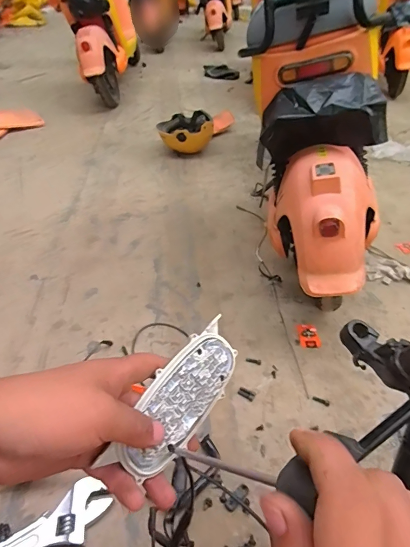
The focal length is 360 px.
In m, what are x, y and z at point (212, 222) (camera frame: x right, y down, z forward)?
(0.027, -0.184, 1.320)

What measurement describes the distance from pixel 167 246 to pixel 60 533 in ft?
2.678

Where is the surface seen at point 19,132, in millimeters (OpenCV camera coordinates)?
(-934, -708, 1830)

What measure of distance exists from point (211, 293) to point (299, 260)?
1.106 ft

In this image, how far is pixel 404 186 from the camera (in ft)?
5.409

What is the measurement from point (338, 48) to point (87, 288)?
0.844m

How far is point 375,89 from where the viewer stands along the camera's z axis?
0.732 metres

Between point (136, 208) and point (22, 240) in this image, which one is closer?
point (22, 240)

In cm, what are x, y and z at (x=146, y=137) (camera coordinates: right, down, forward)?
(-30.0, -70.2, 187.4)

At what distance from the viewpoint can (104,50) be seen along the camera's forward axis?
1.935 metres

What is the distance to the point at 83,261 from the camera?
1117 millimetres

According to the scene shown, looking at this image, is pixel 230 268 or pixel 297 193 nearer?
pixel 297 193

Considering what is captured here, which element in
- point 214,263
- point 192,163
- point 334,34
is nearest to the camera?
point 334,34

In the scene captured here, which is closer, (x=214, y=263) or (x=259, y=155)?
(x=259, y=155)

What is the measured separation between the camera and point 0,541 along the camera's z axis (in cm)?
59.2

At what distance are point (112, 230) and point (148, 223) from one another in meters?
0.131

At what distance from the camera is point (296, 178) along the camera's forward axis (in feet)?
2.610

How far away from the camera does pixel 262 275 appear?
111.1cm

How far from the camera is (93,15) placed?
201.0 cm

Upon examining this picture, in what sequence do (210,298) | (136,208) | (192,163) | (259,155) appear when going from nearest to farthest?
(259,155) → (210,298) → (136,208) → (192,163)

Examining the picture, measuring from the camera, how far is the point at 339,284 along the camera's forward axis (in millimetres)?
750

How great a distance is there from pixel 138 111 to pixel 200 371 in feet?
7.193

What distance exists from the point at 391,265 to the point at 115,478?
1107mm
